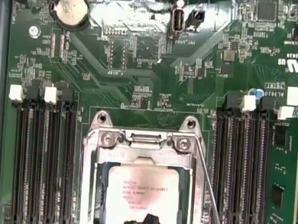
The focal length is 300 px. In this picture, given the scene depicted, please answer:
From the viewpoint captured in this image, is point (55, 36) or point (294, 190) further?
point (55, 36)

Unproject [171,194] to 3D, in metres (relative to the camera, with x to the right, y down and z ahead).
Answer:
(0.013, 0.050, 0.187)

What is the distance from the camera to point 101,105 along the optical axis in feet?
0.629

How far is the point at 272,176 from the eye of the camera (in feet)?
0.621

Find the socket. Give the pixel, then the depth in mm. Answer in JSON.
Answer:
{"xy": [98, 152], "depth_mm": 186}

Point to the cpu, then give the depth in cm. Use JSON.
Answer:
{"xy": [141, 189], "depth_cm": 18.5}

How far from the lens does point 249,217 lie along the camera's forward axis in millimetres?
196

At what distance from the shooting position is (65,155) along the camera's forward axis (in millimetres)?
187

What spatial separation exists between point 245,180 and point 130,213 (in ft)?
0.245

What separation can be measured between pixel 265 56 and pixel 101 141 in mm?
118

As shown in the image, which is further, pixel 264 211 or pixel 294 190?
pixel 264 211

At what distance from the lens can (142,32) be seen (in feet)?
0.637

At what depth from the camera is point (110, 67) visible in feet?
0.631

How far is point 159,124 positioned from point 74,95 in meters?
0.057

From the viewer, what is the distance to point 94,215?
0.188m

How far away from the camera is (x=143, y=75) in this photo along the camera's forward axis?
194 mm

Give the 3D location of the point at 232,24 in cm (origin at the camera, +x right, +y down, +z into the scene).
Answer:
(5.3, -5.6, 19.9)

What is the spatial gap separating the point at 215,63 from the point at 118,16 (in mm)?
69
